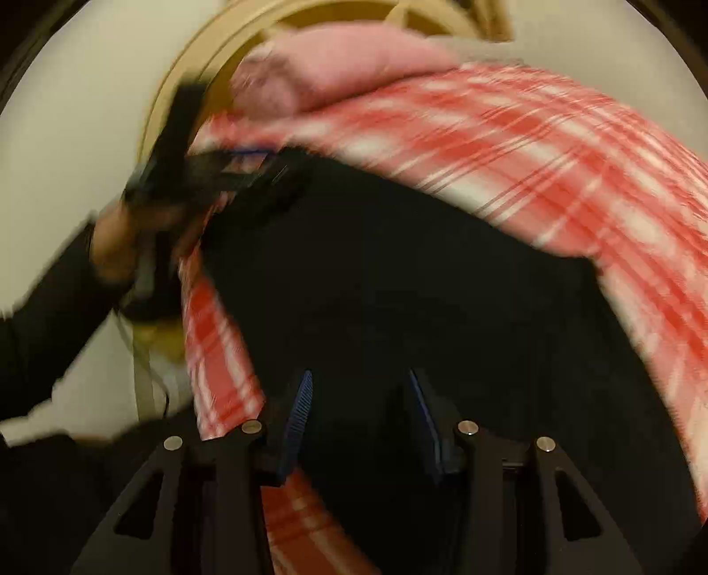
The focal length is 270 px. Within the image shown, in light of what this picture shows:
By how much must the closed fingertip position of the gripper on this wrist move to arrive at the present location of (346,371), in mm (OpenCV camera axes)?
(-7, 0, 16)

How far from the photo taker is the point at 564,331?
123mm

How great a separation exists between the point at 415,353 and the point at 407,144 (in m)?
0.293

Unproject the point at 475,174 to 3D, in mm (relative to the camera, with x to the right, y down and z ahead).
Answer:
(122, -135, 241)

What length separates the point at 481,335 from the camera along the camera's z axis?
136 millimetres

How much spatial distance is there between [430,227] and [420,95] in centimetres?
50.9

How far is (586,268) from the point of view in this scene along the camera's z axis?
144mm

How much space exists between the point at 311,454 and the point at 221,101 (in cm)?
110.8

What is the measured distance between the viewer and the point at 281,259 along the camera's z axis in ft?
0.679

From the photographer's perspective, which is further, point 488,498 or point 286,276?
point 286,276

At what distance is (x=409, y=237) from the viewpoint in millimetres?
187

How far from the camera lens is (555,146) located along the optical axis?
0.832 ft

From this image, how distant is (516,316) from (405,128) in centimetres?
35.5

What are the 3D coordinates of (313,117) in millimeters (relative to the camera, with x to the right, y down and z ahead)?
(-99, -424, 508)

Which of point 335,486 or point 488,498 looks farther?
point 335,486

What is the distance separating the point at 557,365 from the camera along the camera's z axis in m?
0.114

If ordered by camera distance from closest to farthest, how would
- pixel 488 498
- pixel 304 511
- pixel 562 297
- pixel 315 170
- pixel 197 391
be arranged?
1. pixel 488 498
2. pixel 304 511
3. pixel 562 297
4. pixel 197 391
5. pixel 315 170

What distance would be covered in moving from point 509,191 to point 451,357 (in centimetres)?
18.4

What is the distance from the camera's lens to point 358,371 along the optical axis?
14.4 centimetres

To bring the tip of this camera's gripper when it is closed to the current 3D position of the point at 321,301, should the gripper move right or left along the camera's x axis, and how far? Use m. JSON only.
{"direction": "left", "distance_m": 0.025}

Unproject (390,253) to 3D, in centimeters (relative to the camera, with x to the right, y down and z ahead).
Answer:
(2.2, -3.5, 18.3)

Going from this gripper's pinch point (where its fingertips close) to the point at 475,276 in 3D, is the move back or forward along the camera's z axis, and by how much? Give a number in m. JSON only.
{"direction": "forward", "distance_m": 0.026}

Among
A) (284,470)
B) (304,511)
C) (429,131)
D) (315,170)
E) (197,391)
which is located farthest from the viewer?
(429,131)

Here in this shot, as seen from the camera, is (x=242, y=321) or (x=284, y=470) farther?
(x=242, y=321)

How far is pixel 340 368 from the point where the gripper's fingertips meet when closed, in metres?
0.021

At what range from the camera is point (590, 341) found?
0.373 feet

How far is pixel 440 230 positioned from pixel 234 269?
0.558ft
